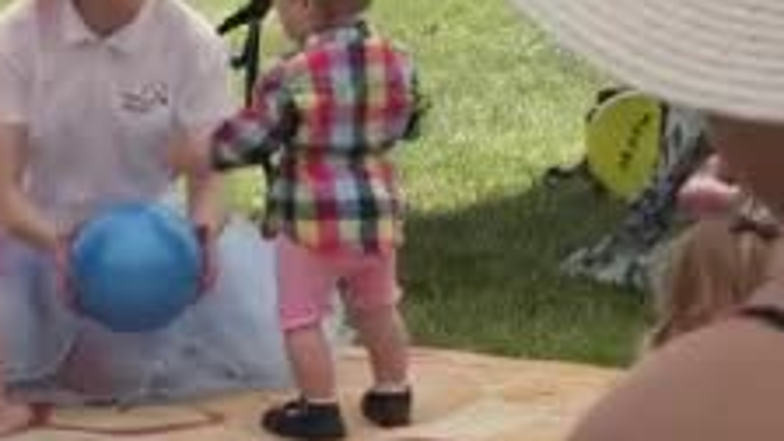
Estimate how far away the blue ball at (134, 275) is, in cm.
544.1
